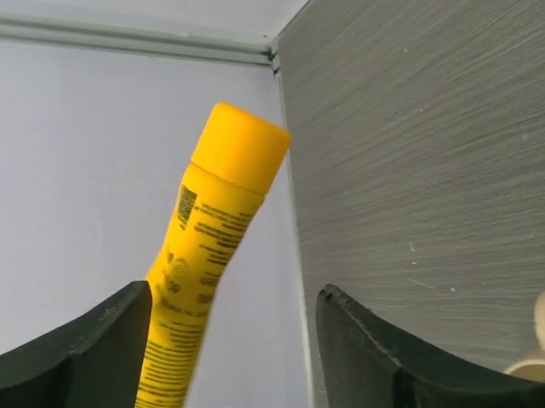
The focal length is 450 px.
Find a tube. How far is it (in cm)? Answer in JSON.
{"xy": [242, 145], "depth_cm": 13.7}
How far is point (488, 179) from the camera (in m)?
0.40
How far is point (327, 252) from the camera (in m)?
0.64
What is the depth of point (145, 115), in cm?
73.4
